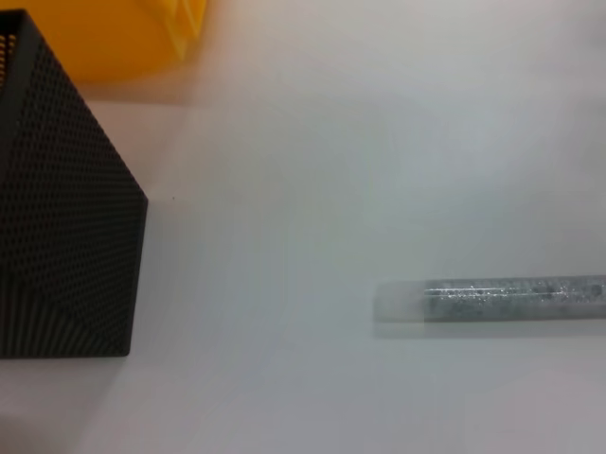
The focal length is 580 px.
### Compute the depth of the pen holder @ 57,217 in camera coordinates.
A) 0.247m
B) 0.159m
B)

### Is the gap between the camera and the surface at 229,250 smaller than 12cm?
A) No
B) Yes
A)

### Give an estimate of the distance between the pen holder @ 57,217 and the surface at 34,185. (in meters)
0.014m

